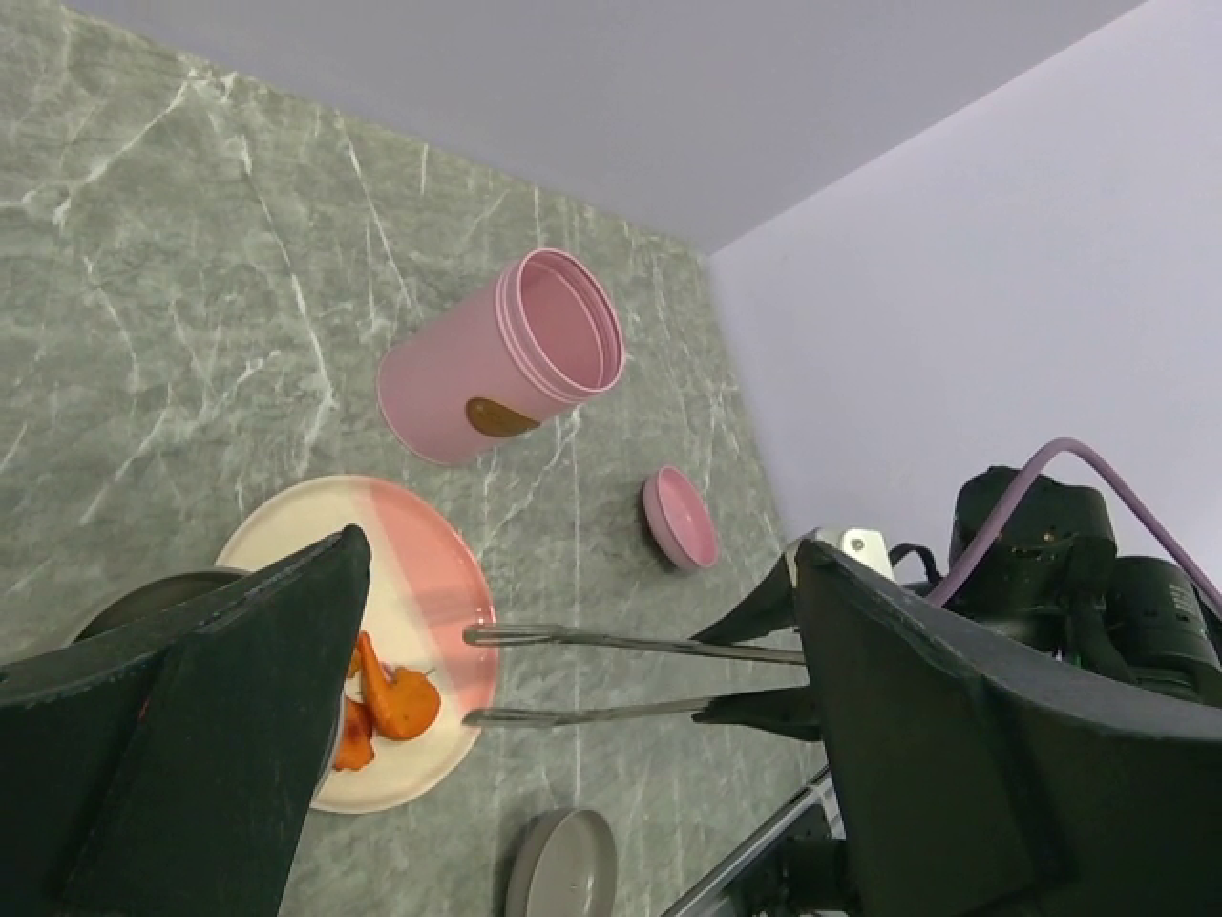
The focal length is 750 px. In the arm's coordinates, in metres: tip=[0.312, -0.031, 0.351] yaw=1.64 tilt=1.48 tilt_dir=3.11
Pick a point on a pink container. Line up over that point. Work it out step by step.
Pink container: at (527, 348)
Going straight down, the gripper lands at: (71, 756)
Error right in the image ≈ 0.132 m
Error up in the image ≈ 0.245 m
Image right, in the arm's axes = (cos(yaw), sin(yaw)) = (cos(1.64), sin(1.64)) = (-0.069, 0.998)
Image up, in the arm's axes = (-sin(yaw), cos(yaw)) = (-0.998, -0.069)
Move = error right × image right + error up × image up = 0.132 × (-0.069, 0.998) + 0.245 × (-0.998, -0.069) = (-0.254, 0.115) m
Goal = tip + move = (0.312, -0.031) + (-0.254, 0.115) = (0.058, 0.084) m
Distance to move = √((-0.254)² + 0.115²) = 0.279 m
Already lined up (within 0.02 m)? 0.279 ≥ 0.02, so no
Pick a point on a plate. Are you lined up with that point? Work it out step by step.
Plate: at (426, 581)
Going straight down, the gripper lands at: (71, 756)
Error right in the image ≈ 0.173 m
Error up in the image ≈ 0.141 m
Image right, in the arm's axes = (cos(yaw), sin(yaw)) = (cos(1.64), sin(1.64)) = (-0.069, 0.998)
Image up, in the arm's axes = (-sin(yaw), cos(yaw)) = (-0.998, -0.069)
Move = error right × image right + error up × image up = 0.173 × (-0.069, 0.998) + 0.141 × (-0.998, -0.069) = (-0.153, 0.163) m
Goal = tip + move = (0.312, -0.031) + (-0.153, 0.163) = (0.159, 0.132) m
Distance to move = √((-0.153)² + 0.163²) = 0.224 m
Lined up (within 0.02 m)? 0.224 ≥ 0.02, so no
